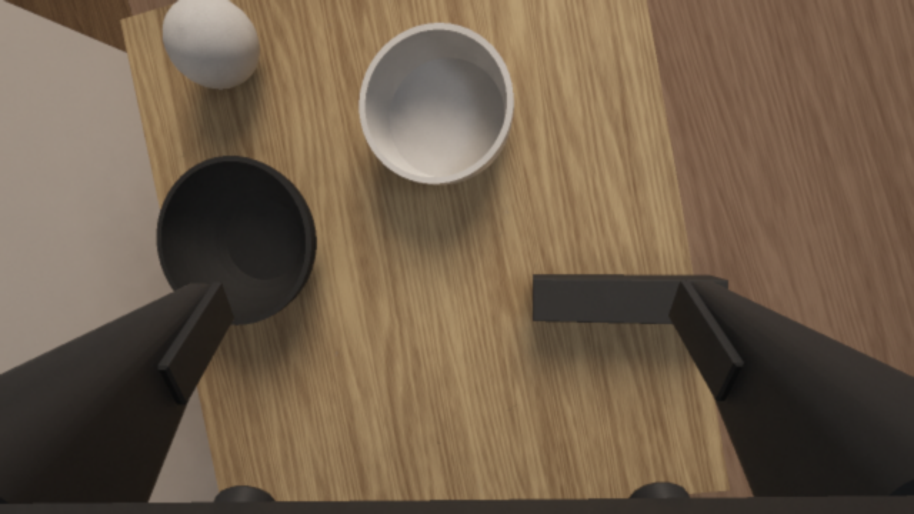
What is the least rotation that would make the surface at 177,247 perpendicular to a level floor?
Approx. 19 degrees

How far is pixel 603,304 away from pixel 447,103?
Approx. 16.4 cm

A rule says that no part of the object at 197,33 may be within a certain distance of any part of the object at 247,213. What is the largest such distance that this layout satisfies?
Approx. 4.8 cm

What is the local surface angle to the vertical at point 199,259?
Approx. 37 degrees

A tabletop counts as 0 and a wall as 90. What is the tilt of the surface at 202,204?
Approx. 55 degrees

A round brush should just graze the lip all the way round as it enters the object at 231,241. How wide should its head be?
Approx. 10.3 cm

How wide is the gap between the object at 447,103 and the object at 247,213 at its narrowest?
Approx. 5.6 cm

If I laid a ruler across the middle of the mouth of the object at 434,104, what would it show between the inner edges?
Approx. 8.6 cm

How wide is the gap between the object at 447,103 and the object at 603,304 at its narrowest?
Approx. 7.3 cm

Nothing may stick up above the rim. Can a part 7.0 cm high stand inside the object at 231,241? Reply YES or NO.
NO

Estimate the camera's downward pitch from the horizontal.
Approx. 80 degrees

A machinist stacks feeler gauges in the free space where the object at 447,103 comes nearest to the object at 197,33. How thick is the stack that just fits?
Approx. 8.4 cm

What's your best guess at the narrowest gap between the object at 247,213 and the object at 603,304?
Approx. 14.0 cm

